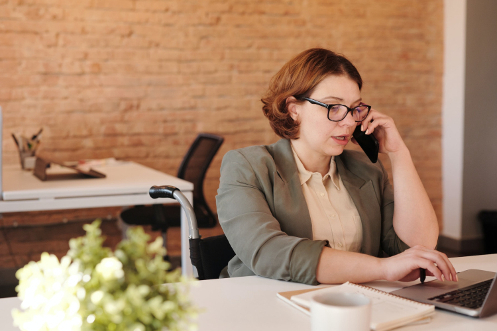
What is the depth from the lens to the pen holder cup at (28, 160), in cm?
312.7
